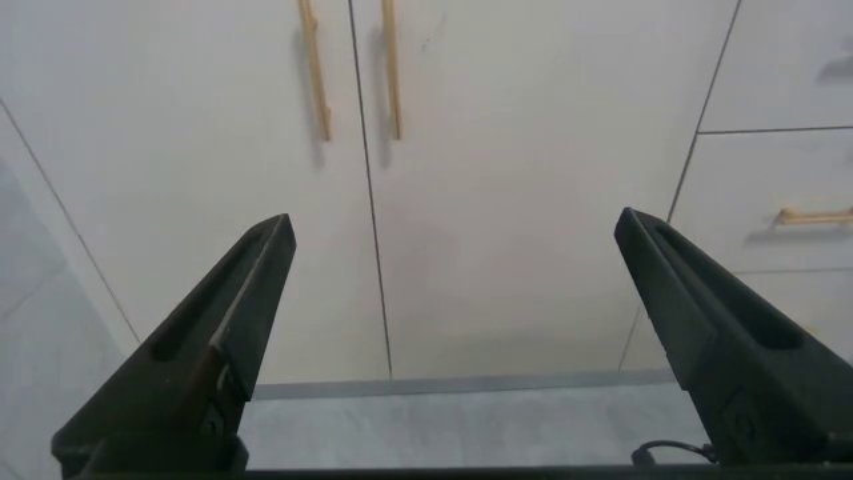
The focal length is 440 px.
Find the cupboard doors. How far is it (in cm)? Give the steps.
Location: (267, 200)
Edges: (56, 194), (367, 185)
Apparent size = sqrt((367 - 56)**2 + (194 - 185)**2) = 311 px
Actual size ~ 38.7 cm
Distance = focal length * actual size / apparent size = 440 * 38.7 / 311 = 54.8 cm
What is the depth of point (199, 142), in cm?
50.3
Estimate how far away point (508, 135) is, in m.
0.512
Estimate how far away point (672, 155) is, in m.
0.534
